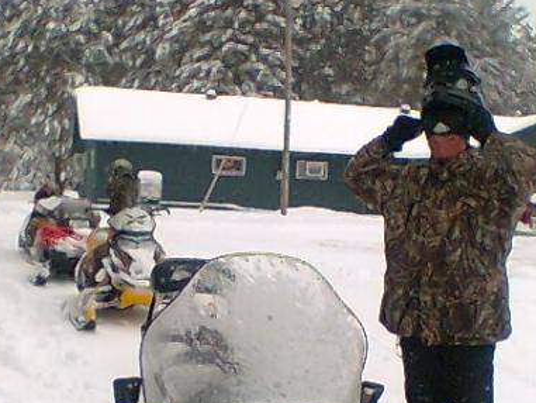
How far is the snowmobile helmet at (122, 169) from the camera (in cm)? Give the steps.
Opposite edges: (110, 168), (134, 168)
True span ≈ 26.7 cm
Span in the image = 134 − 110 = 24 px
Focal length ≈ 880 px
Depth = focal length × true span ÷ span in the image = 880 × 26.7 ÷ 24 = 979.0 cm
